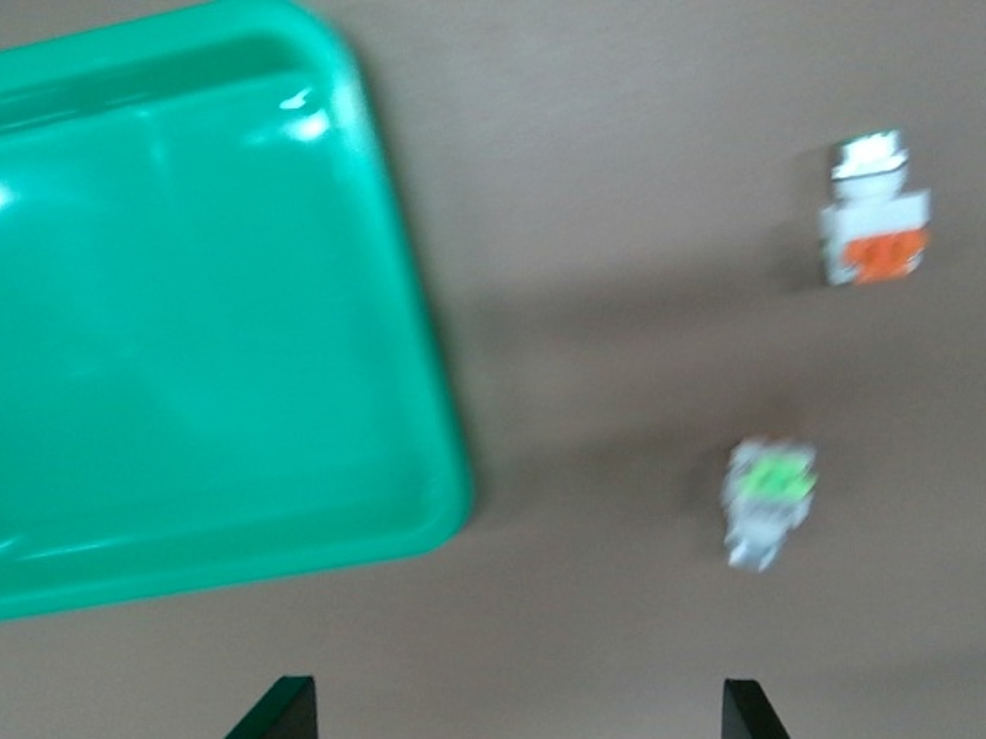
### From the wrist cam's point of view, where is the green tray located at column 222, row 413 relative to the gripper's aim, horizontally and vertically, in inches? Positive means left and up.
[7.0, 2.2]

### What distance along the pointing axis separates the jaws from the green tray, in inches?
8.5

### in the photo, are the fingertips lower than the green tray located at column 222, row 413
yes

